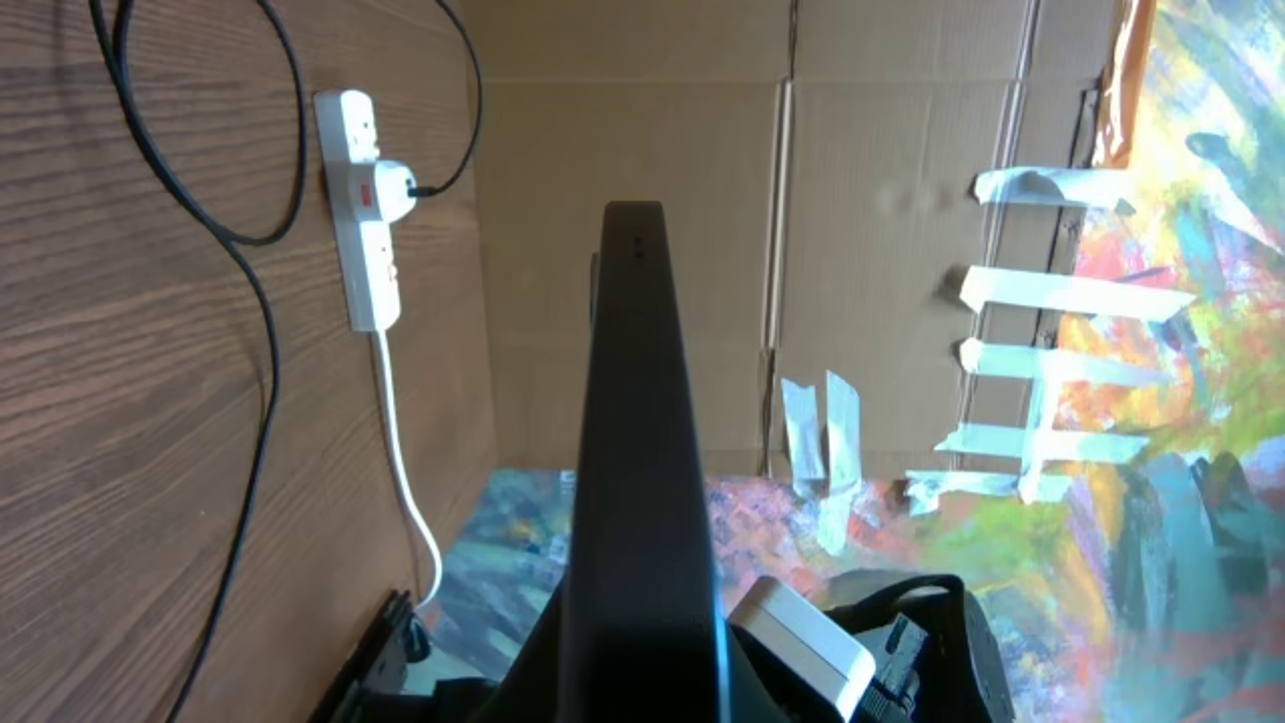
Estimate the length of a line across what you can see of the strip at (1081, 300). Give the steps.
Physical span ≈ 31.7 cm
Endpoints: (963, 287), (1174, 311)
Apparent span = √((1174 − 963)² + (311 − 287)²) = 212 px
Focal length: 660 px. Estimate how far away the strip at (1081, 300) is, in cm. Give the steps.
Depth = focal length × physical span ÷ apparent span = 660 × 31.7 ÷ 212 = 98.7 cm
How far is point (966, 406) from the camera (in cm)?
100.8
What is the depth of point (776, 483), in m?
1.069
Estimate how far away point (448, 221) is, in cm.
83.3
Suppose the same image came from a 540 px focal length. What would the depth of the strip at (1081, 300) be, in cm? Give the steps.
Depth = focal length × physical span ÷ apparent span = 540 × 31.7 ÷ 212 = 80.7 cm
